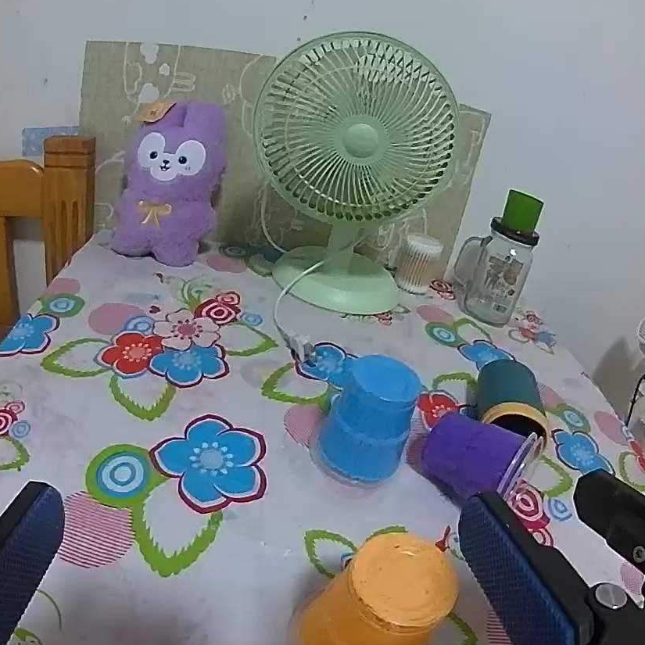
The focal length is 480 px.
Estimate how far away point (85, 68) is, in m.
0.573
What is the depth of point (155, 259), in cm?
63.0
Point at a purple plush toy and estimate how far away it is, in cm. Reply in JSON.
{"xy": [176, 157], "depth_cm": 57.5}
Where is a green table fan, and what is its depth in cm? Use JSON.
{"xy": [354, 118], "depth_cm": 42.4}
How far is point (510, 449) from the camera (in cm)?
30.0
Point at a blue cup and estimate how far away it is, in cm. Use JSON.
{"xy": [363, 436], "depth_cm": 32.7}
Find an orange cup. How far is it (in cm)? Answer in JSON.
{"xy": [363, 634], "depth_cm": 18.6}
